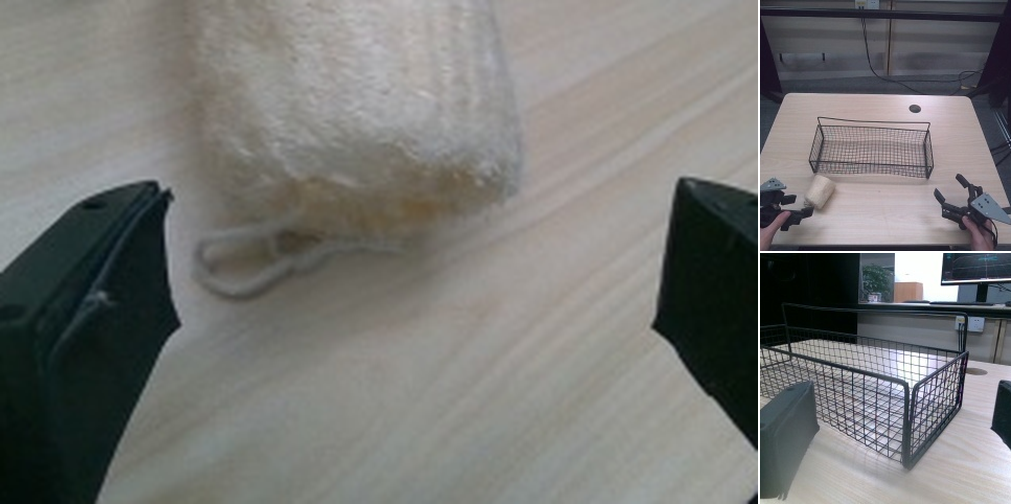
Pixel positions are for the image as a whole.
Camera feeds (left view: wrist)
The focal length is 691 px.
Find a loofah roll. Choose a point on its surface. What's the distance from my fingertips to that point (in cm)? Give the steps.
Where the fingertips would meet: at (407, 223), depth ≈ 11.4 cm
Loofah roll: at (344, 20), depth ≈ 11.4 cm
Forward = object depth − fingertip depth = 11.4 − 11.4 = 0.0 cm
Right of the fingertips ≈ -1.0 cm
Down from the fingertips ≈ -3.4 cm
Straight-line distance = √(forward² + right² + down²) = √(0.0² + (-1.0)² + (-3.4)²) = 3.5 cm
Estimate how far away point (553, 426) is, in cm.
15.6
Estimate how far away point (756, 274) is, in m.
0.077
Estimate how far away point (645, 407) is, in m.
0.164
